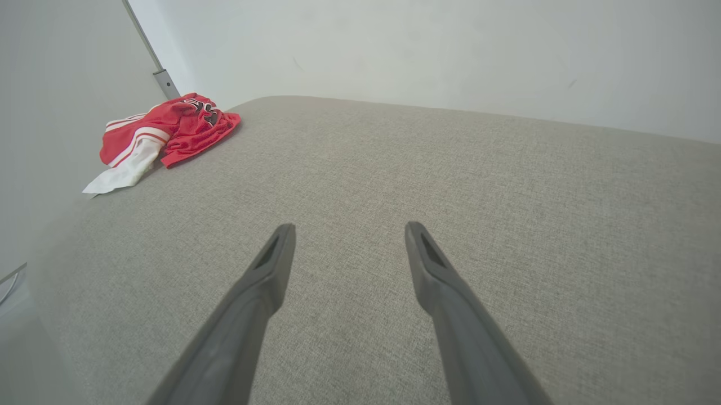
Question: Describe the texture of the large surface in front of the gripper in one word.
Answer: Fabric-like

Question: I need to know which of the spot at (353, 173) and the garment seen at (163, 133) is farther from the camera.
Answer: The garment seen at (163, 133).

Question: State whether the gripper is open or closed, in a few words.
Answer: The gripper is open.

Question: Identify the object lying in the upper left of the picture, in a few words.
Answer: Crumpled red and white garment

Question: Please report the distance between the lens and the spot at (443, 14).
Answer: Approx. 459 millimeters.

